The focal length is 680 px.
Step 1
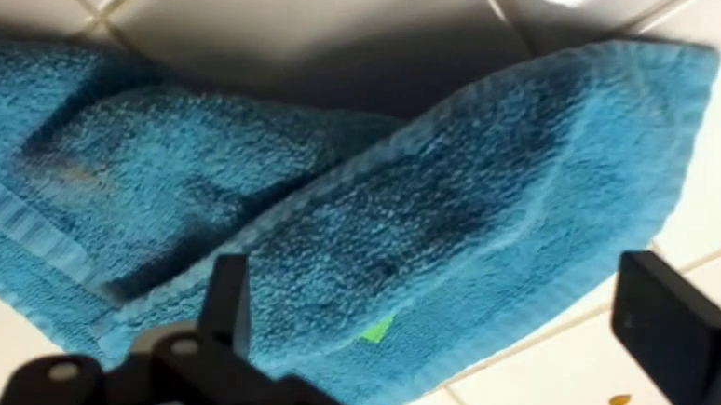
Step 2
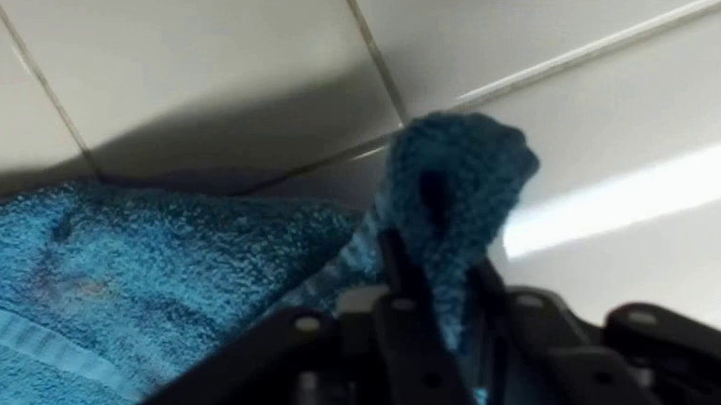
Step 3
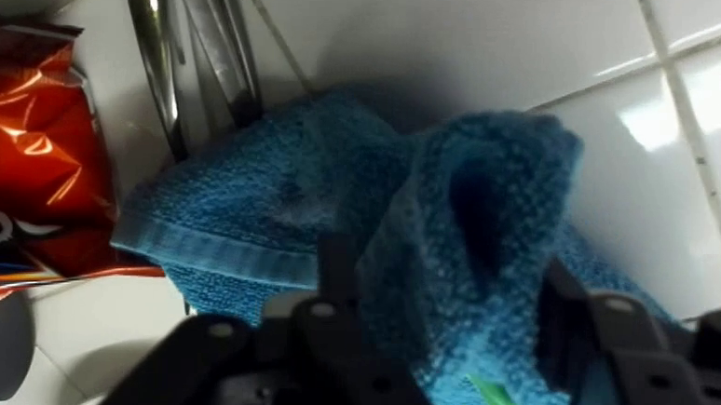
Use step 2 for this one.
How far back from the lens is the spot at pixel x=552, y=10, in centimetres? 20.9 centimetres.
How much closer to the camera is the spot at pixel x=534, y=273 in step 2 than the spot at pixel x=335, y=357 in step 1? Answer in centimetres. 5.6 centimetres.
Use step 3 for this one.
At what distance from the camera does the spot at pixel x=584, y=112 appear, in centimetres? 24.0 centimetres.
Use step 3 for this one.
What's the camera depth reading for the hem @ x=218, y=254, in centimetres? 22.5 centimetres.
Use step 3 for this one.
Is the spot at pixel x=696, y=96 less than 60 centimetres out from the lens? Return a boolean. True
